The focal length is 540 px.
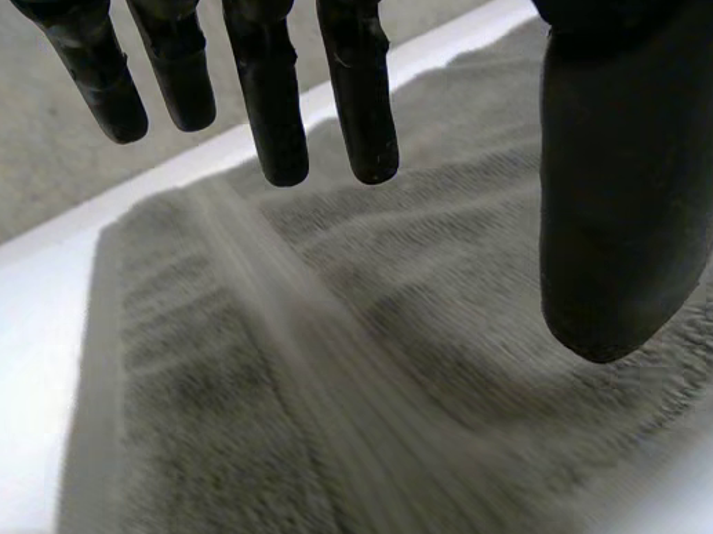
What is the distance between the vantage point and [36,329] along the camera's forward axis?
0.393m

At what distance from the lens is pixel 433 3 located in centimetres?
77.6

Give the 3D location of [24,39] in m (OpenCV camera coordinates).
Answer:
(-0.345, -0.236, 0.562)

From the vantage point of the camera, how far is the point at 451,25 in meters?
0.770

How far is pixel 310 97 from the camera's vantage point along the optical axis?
26.82 inches

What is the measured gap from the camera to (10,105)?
1.874 ft

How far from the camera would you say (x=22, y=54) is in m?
0.564

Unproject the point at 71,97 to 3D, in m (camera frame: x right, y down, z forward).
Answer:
(-0.314, -0.187, 0.595)

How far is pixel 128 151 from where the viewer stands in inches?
25.02

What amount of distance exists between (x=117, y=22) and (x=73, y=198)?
201mm

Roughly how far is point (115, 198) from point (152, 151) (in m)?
0.083

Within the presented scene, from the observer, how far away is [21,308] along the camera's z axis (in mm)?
429

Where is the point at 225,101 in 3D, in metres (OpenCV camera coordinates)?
(-0.162, -0.204, 0.673)

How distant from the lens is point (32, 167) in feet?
1.951
